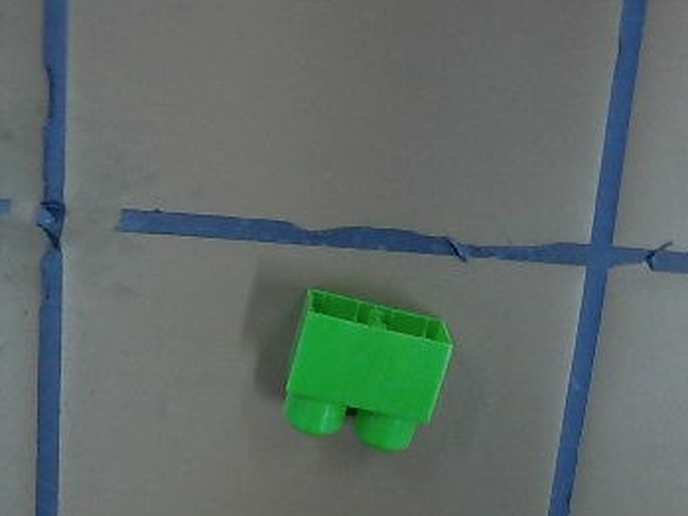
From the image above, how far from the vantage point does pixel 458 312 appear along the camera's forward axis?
1.344 ft

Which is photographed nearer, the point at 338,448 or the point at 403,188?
the point at 403,188

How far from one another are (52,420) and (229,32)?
191 mm

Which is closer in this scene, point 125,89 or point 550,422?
point 125,89

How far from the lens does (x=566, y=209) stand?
39.9cm

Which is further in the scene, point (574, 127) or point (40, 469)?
point (40, 469)

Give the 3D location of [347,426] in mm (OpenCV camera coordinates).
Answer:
(2, 77, 422)

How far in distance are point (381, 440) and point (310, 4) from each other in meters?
0.184

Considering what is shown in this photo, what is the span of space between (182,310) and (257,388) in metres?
0.050

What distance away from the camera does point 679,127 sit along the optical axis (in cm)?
39.2

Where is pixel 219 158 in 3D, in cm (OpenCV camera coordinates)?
(-5.3, -4.2, 38.8)

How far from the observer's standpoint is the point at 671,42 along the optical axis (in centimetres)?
38.2

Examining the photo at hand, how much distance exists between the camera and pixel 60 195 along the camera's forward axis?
0.389 m

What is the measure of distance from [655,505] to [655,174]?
6.31 inches

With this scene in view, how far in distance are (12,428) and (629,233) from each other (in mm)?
290

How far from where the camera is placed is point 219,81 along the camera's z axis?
37.9 centimetres

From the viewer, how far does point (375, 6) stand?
14.72 inches

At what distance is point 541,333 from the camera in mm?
414

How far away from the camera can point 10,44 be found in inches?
14.65

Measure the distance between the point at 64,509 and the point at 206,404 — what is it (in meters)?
0.085

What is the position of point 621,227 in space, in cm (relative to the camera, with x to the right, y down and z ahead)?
(12.2, -1.3, 40.2)
